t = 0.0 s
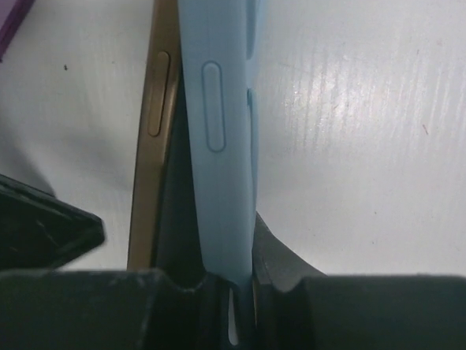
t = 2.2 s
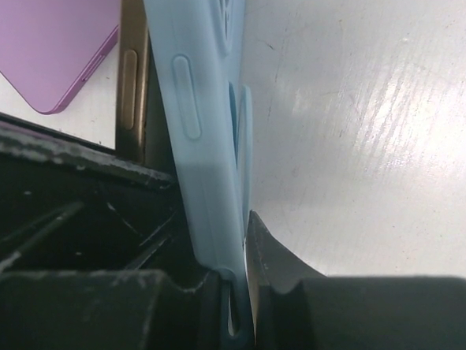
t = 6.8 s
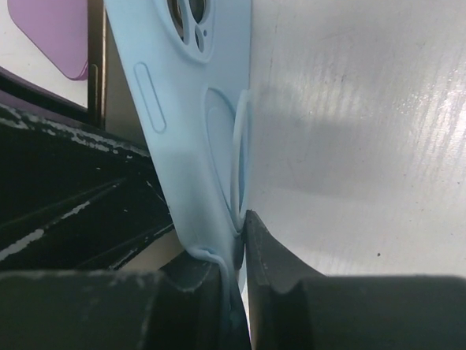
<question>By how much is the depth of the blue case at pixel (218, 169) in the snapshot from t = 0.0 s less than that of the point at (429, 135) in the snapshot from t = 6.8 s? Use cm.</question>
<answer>5.5 cm</answer>
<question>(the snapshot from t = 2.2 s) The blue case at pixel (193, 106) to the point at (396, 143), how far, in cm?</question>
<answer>9.4 cm</answer>
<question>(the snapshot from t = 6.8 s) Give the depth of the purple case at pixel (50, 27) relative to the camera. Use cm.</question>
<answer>19.2 cm</answer>
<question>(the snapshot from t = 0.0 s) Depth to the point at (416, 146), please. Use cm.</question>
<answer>13.7 cm</answer>
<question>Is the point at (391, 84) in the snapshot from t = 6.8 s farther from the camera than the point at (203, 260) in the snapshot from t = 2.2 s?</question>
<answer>Yes</answer>
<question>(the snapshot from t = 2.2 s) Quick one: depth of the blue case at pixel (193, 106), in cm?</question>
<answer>7.5 cm</answer>
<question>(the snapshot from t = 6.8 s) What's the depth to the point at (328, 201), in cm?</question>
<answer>14.7 cm</answer>
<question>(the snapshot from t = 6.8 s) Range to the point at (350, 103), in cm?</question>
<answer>13.2 cm</answer>
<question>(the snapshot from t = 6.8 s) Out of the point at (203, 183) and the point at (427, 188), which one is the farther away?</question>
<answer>The point at (427, 188)</answer>
